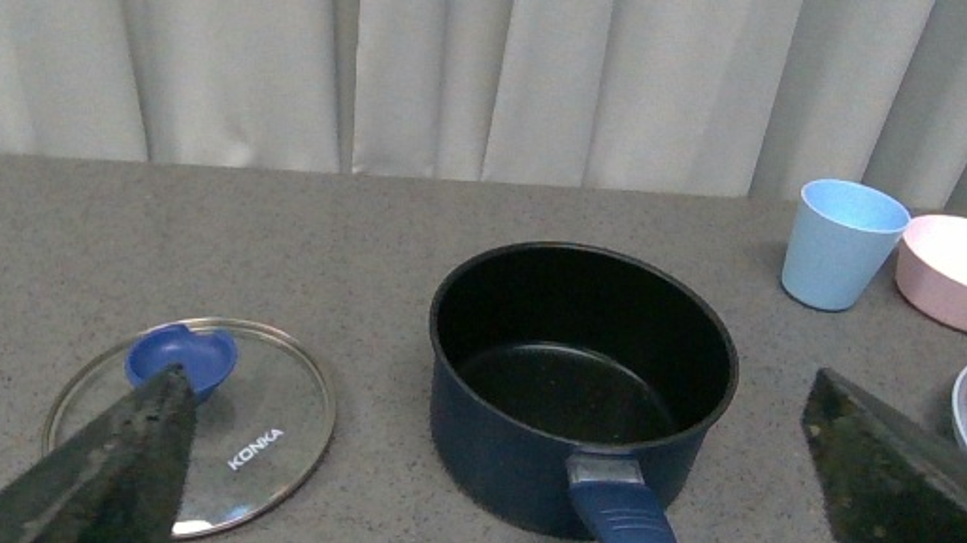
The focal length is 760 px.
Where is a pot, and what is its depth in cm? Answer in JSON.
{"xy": [585, 374], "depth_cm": 50.8}
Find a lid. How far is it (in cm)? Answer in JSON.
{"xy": [262, 434], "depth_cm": 45.2}
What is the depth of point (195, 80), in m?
0.69
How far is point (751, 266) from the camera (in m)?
0.64
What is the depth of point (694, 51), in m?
0.66
